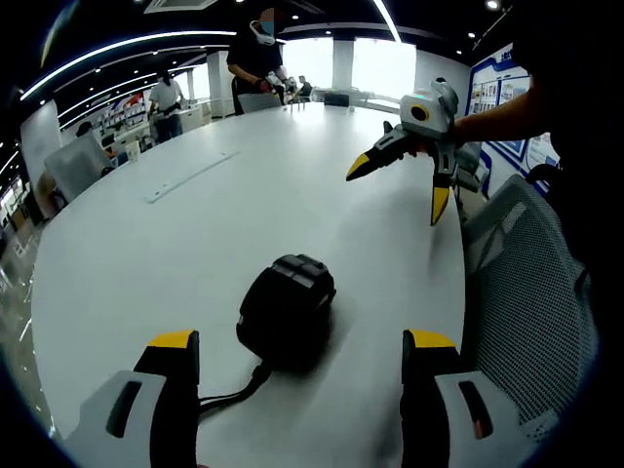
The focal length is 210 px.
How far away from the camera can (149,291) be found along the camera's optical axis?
20.3 cm

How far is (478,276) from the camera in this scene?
261 mm

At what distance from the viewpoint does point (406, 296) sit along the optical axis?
216 mm

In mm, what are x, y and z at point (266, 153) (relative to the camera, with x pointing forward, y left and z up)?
(533, 115, 233)

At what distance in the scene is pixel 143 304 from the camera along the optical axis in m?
0.187

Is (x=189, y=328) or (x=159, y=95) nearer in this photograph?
(x=189, y=328)

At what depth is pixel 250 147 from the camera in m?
0.579

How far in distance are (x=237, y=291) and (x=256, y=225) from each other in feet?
0.376

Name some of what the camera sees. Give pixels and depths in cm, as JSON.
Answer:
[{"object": "tape measure", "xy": [288, 307], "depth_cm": 11.9}]

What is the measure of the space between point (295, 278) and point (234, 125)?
102.8 centimetres

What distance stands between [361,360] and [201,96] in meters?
6.676

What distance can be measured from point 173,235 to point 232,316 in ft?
0.607

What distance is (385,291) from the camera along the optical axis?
22.2cm

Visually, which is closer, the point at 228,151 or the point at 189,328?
the point at 189,328

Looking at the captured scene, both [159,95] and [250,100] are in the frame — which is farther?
[159,95]

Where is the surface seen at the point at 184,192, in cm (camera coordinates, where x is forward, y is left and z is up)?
(38.1, 26.6, 9.7)

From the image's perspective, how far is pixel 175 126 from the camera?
188.9 cm

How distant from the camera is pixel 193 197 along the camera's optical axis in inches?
14.35
